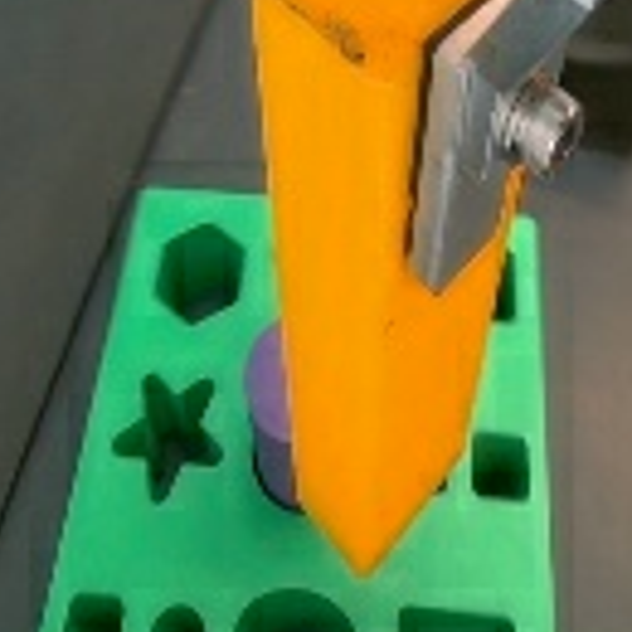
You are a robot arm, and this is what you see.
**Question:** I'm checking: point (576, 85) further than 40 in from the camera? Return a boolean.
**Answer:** False

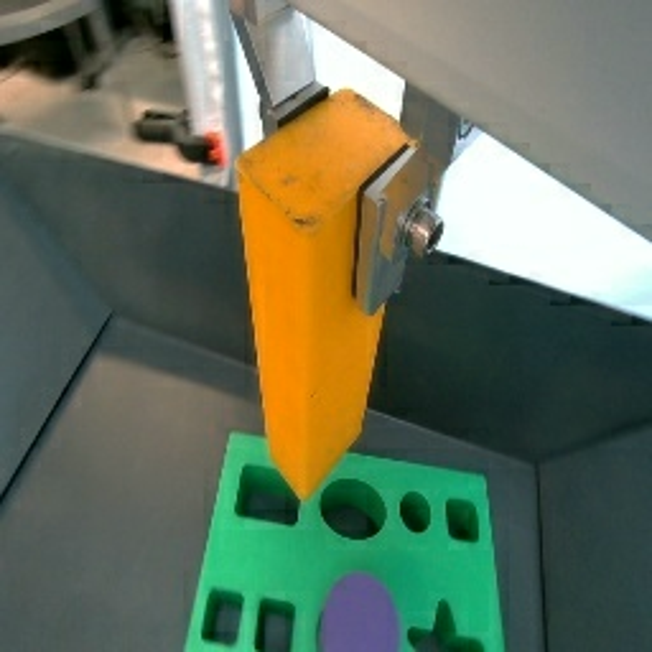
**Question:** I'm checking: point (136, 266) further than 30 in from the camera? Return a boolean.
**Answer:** False

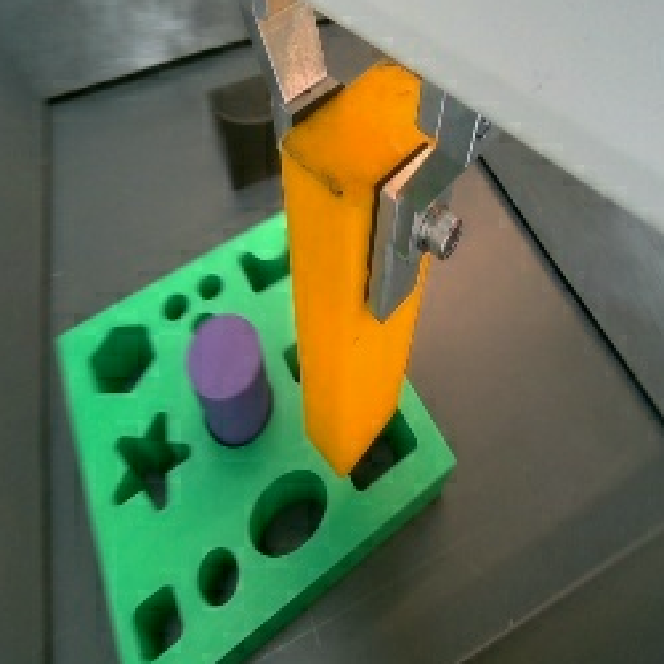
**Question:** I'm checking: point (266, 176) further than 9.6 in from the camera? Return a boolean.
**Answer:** True

